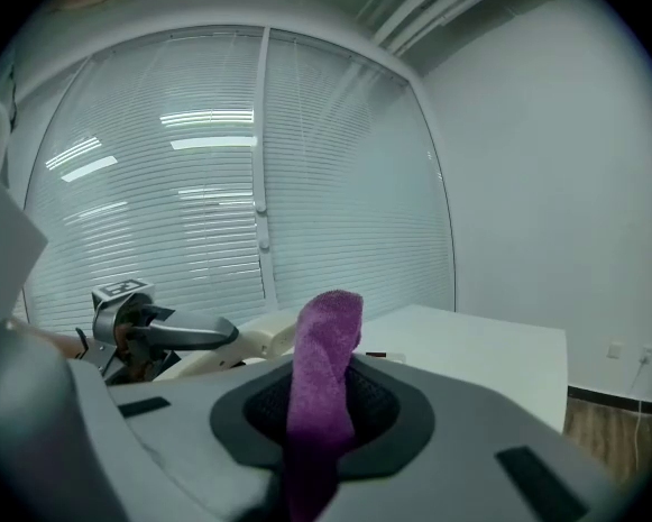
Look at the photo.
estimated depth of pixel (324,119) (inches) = 24.5
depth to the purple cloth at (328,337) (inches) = 3.3
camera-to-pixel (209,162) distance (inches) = 17.0
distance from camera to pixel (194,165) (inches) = 16.2
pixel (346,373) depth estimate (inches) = 3.2
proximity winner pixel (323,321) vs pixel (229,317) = pixel (323,321)
